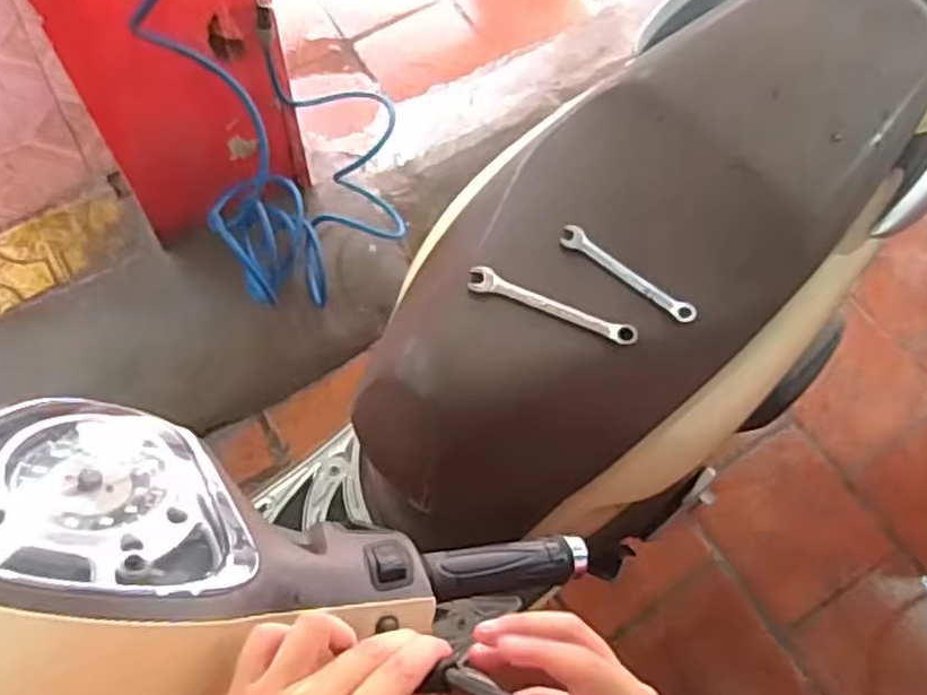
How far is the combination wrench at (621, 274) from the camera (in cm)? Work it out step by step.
Edges: (561, 232), (696, 319)
Physical size across the line of sight ≈ 15.8 cm
Apparent size = √((696 - 561)² + (319 - 232)²) = 161 px
Focal length ≈ 790 px
Distance = focal length · physical size / apparent size = 790 · 15.8 / 161 = 77.5 cm
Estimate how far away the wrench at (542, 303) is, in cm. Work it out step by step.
Edges: (467, 276), (638, 337)
Physical size across the line of sight ≈ 17.5 cm
Apparent size = √((638 - 467)² + (337 - 276)²) = 182 px
Distance = focal length · physical size / apparent size = 790 · 17.5 / 182 = 76.0 cm
